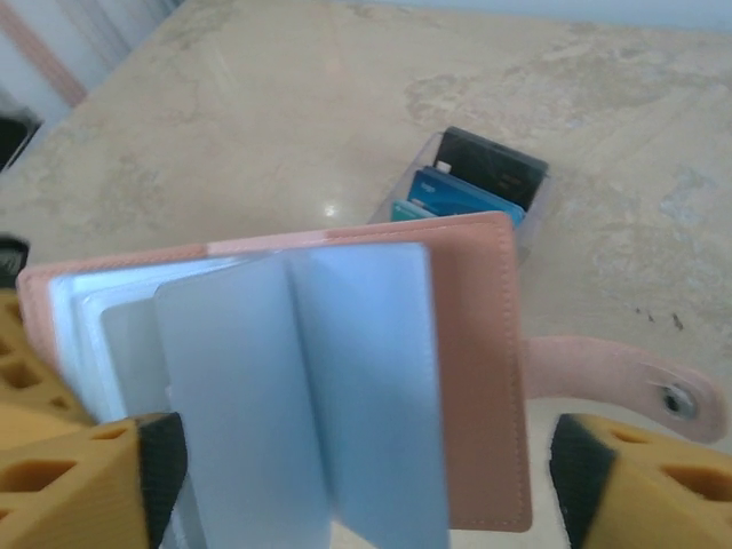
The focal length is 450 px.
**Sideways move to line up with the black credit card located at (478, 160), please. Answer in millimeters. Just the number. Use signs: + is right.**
+83

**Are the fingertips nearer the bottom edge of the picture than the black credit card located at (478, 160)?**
yes

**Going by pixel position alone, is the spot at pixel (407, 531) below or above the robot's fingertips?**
below

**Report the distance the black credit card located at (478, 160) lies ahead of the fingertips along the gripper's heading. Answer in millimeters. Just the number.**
274

